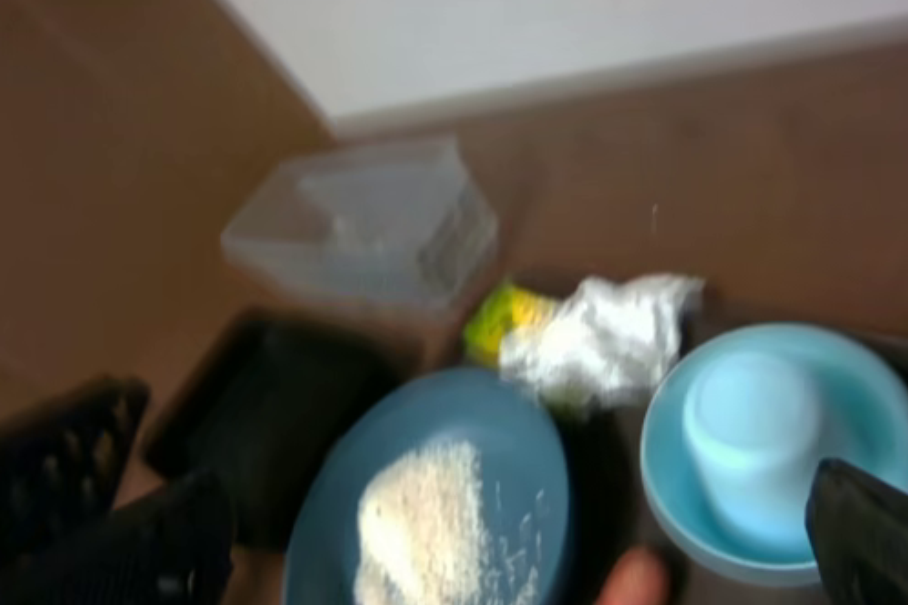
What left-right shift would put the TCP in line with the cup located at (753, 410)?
right by 9.9 cm
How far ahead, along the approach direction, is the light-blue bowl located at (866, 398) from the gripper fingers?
15.2 cm
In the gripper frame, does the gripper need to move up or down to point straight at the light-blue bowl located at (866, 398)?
down
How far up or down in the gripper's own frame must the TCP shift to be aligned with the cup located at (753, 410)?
down by 7.0 cm
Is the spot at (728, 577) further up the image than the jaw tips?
no
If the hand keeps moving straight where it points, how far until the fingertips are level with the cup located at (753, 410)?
12.7 cm
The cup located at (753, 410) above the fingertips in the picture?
yes
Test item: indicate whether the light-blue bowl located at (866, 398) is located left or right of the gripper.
right
